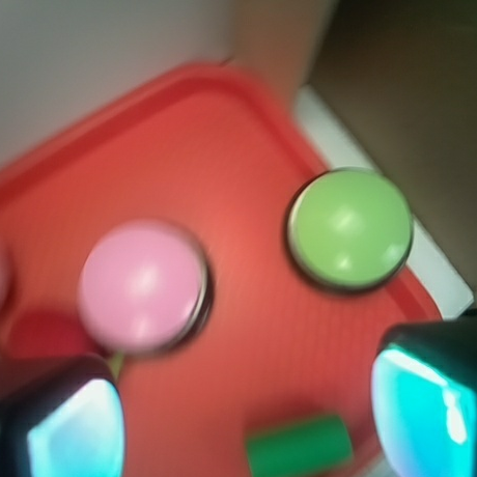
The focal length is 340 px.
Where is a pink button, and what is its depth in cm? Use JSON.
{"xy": [142, 279], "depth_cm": 20.2}
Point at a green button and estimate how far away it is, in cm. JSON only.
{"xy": [349, 230], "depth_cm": 21.0}
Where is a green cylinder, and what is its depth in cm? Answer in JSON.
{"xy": [290, 453], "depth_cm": 19.6}
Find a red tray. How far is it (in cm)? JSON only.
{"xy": [198, 150], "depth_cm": 26.6}
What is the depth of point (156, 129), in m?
0.268
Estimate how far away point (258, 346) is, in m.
0.234
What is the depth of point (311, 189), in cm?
22.5
